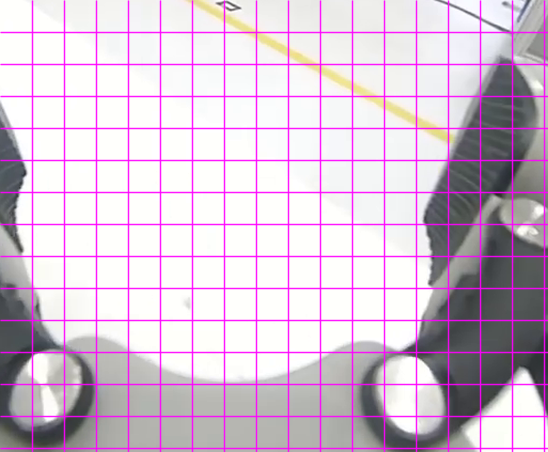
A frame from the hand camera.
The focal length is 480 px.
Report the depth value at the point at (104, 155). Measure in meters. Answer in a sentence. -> The depth is 0.44 m.
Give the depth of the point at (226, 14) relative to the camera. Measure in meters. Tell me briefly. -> Roughly 2.46 m.
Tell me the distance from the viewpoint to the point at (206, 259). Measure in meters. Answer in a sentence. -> The point at (206, 259) sits about 0.40 m away.
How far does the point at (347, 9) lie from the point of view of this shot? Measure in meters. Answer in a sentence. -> That's 3.08 m.
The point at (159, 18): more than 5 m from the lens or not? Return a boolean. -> false
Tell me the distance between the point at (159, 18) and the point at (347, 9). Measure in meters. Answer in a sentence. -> My estimate is 1.49 m.
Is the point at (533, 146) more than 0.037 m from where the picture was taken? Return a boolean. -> true
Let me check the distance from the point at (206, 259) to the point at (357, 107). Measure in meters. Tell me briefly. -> Around 1.90 m, point to point.
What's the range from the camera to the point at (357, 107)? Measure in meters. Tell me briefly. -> About 2.16 m.
